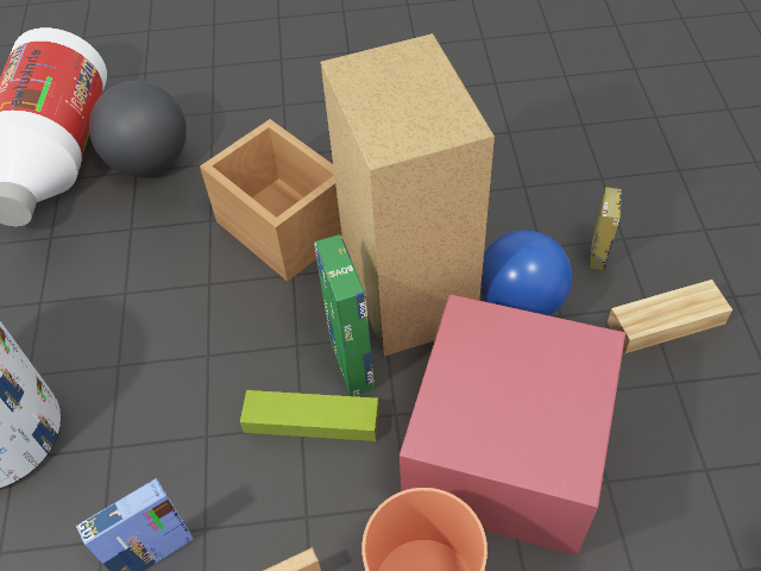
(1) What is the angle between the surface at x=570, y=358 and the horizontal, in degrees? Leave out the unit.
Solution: 0
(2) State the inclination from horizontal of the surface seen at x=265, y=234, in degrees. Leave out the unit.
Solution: 90
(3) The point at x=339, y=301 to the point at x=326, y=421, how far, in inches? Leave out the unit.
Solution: 3.5
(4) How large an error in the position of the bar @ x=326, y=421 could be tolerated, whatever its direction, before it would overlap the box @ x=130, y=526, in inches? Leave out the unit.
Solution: 2.4
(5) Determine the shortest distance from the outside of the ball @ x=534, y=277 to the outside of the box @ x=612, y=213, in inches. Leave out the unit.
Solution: 1.0
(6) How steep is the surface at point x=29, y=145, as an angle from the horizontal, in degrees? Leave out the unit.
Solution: 46
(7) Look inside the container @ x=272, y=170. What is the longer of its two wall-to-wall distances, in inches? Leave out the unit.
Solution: 2.5
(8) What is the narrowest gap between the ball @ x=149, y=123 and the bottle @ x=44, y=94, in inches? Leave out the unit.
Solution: 0.2
